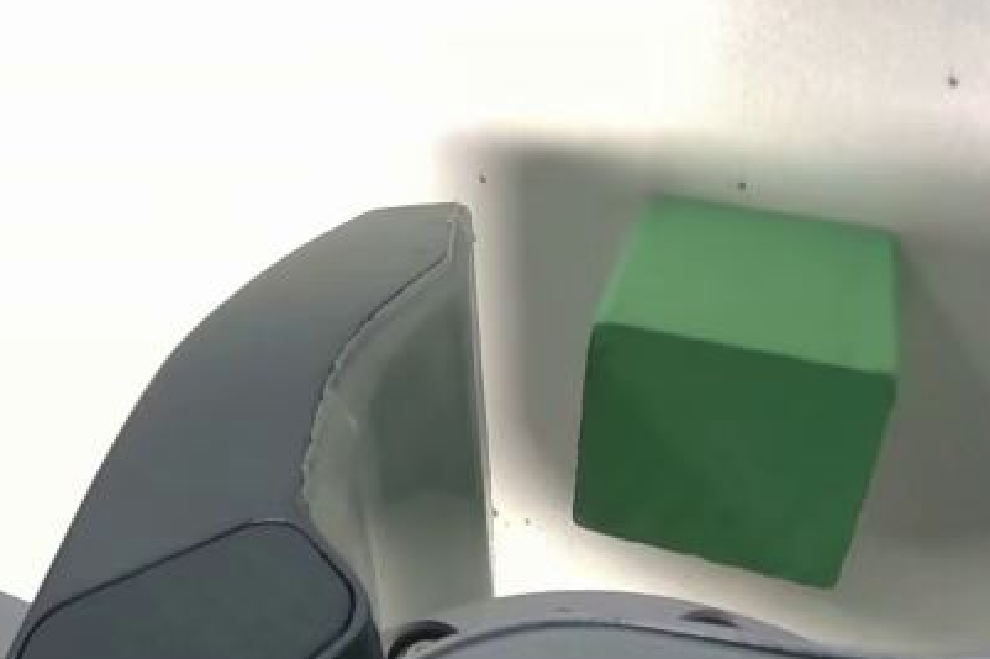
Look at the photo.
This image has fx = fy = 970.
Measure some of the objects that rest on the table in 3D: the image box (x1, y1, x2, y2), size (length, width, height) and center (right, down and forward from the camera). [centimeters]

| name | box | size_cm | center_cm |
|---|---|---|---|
| green cube | [573, 197, 899, 587] | [3.8, 3.5, 4.5] | [3.7, 0.5, 14.8] |

